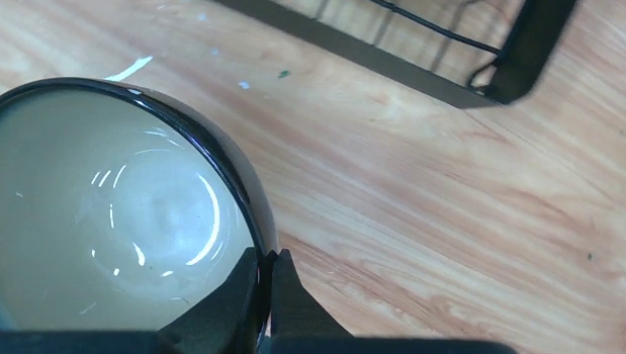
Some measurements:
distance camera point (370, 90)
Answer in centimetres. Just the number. 27.5
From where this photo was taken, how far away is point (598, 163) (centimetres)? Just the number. 29.2
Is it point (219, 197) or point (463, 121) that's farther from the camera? point (463, 121)
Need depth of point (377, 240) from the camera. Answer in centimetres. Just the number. 28.6
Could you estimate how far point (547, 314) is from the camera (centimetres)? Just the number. 30.1
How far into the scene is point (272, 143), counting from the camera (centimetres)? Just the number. 27.4
